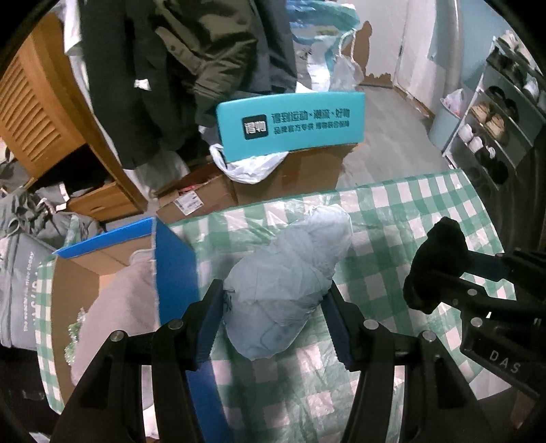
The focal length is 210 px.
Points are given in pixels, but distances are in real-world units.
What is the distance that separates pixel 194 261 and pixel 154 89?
0.396 m

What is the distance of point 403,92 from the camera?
3.939 ft

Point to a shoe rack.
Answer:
(495,129)

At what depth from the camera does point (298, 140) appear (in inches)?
17.39

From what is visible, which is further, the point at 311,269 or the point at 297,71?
the point at 297,71

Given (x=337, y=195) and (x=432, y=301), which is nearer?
(x=432, y=301)

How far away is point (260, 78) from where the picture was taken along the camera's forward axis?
36.5cm

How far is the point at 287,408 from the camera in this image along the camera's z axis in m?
0.187

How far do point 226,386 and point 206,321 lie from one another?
0.203m

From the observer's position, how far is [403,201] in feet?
1.042

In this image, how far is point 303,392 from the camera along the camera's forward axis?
0.201 metres

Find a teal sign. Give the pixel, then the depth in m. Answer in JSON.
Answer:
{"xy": [290, 125], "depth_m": 0.413}

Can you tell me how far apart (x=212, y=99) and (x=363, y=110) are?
1.141 ft

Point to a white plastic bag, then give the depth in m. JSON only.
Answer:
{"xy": [249, 167], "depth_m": 0.451}

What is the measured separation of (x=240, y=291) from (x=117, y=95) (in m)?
0.501

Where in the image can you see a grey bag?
(19, 283)

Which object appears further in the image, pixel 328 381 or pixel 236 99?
pixel 236 99

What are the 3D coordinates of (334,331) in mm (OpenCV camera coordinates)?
(29, 47, 85)

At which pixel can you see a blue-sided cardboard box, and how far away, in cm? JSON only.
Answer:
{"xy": [171, 258], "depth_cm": 21.0}

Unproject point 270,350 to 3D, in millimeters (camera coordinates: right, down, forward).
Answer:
(-1, 58, 89)

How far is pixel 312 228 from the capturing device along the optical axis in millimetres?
103

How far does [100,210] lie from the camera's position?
0.681m

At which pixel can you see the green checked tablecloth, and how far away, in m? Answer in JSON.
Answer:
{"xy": [392, 211], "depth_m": 0.313}
